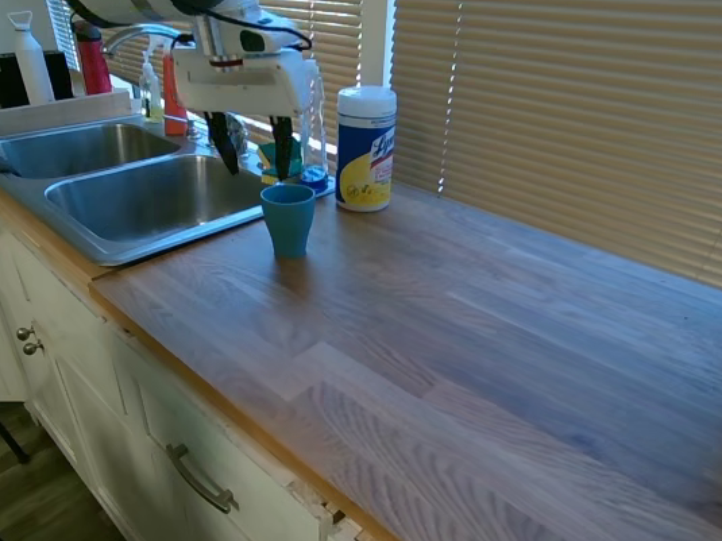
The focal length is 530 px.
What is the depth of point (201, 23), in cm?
61.7
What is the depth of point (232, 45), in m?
0.621
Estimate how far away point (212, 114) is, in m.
0.732
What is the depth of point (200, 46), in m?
0.640
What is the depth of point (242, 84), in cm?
67.0
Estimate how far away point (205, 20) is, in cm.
61.3
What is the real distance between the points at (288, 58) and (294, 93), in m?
0.039
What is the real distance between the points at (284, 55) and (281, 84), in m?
0.033
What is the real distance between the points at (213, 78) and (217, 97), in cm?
2.3
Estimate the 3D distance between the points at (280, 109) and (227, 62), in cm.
8.3
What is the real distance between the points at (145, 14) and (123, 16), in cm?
3.1
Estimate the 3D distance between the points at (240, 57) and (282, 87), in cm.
6.4
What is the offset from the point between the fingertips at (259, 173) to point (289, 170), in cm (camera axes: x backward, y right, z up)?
2.1, 4.4, -0.1
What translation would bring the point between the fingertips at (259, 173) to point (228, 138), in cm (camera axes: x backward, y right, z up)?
1.2, -4.2, 4.7
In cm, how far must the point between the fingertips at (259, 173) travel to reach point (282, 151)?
6.9
